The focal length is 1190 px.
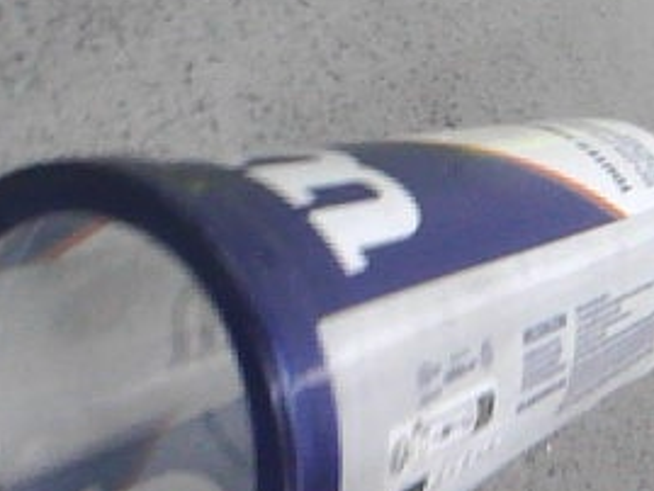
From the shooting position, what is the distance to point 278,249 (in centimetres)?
16.8

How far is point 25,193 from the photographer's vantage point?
6.84 inches

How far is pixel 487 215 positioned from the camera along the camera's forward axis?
21.6cm

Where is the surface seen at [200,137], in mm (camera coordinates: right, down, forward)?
(-29, -25, 283)

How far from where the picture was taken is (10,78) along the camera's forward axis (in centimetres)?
24.5

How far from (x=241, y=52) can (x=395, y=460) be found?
0.516 feet

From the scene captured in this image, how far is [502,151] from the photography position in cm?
24.5

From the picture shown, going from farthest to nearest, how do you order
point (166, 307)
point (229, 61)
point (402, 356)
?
point (229, 61) > point (166, 307) > point (402, 356)

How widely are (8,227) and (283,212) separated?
0.131 feet

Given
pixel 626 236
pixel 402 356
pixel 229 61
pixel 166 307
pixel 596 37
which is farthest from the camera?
pixel 596 37

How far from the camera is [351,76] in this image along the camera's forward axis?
345mm

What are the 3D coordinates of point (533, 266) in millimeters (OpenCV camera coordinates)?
(38, 4, 218)

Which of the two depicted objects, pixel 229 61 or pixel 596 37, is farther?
pixel 596 37

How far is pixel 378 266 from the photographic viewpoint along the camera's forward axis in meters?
0.182

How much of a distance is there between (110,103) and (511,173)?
8.9 cm

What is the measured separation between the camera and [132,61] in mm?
275

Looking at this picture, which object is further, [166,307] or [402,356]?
[166,307]

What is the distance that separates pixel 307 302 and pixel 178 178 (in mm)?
25

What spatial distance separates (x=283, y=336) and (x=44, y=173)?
42 millimetres

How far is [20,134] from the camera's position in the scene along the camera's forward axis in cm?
24.1

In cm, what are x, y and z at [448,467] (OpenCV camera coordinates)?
(2.0, 3.7, 19.4)

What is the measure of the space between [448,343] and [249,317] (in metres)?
0.044

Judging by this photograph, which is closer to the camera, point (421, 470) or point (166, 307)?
point (421, 470)
